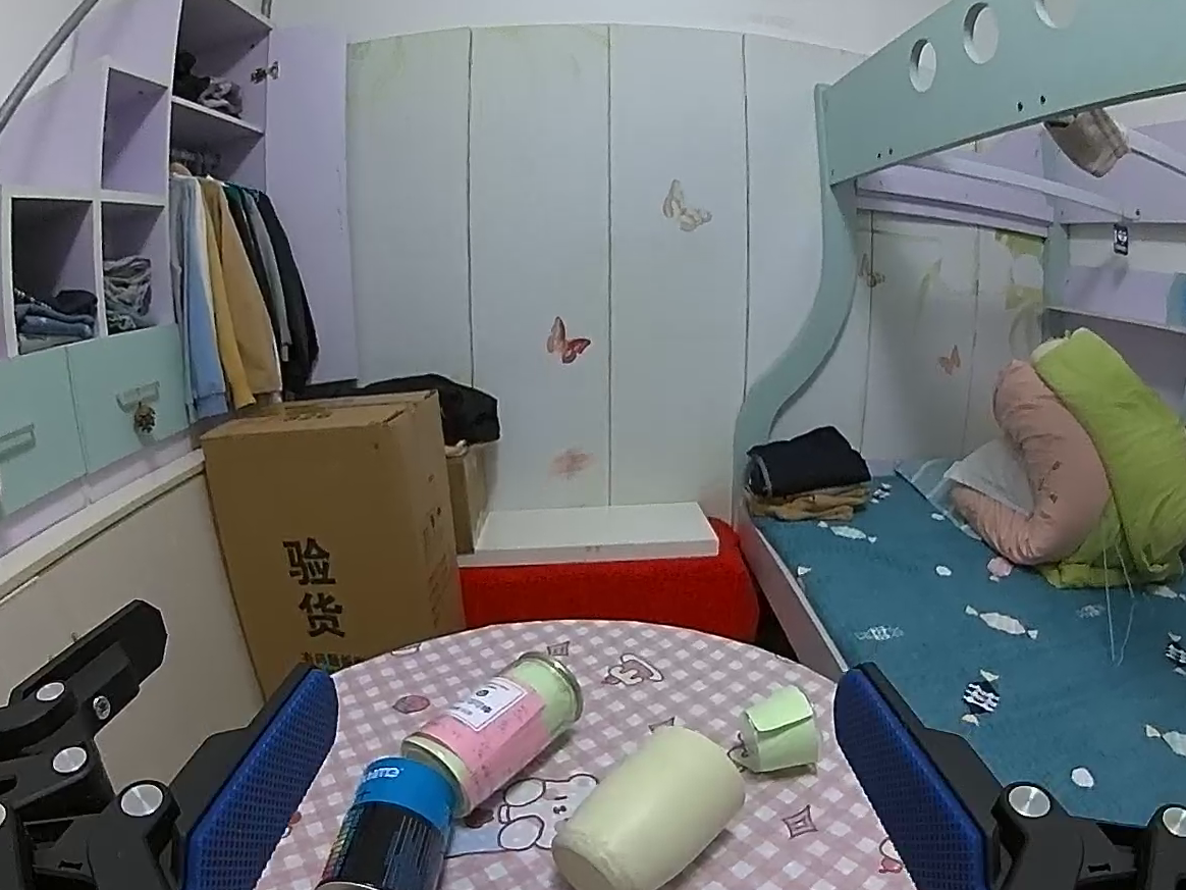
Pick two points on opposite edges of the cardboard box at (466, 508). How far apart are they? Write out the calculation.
Real span ≈ 27.6 cm
Edge pixels: (466, 444), (466, 553)
Span in the image = 553 - 444 = 109 px
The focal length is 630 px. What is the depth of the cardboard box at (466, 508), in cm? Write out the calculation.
Distance = focal length * real span / span in the image = 630 * 27.6 / 109 = 159.5 cm
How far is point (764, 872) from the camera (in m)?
0.330
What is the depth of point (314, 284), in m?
1.599
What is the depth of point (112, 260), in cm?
103.2
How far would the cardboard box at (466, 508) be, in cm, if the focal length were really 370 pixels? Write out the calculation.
Distance = focal length * real span / span in the image = 370 * 27.6 / 109 = 93.7 cm
